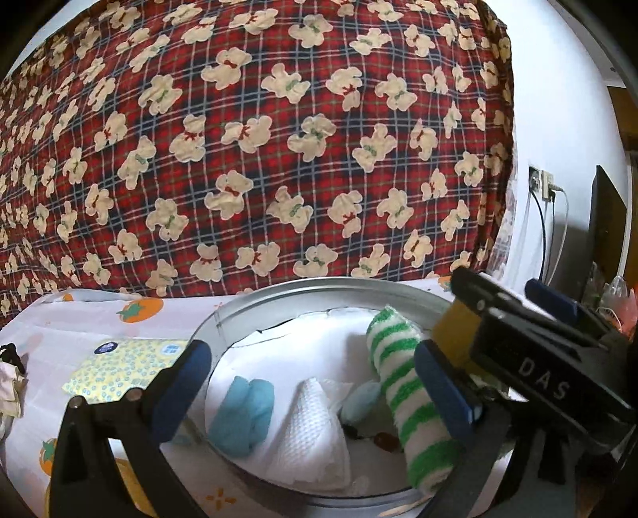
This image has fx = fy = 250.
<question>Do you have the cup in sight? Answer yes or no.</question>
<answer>no</answer>
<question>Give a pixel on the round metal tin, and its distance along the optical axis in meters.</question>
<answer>(223,319), 0.24 m</answer>
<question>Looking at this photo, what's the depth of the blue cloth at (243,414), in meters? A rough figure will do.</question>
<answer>0.15</answer>
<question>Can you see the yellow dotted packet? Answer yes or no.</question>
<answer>yes</answer>
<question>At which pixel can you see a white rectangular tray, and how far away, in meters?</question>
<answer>can't see any white rectangular tray</answer>
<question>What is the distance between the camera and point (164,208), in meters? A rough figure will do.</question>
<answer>0.32</answer>
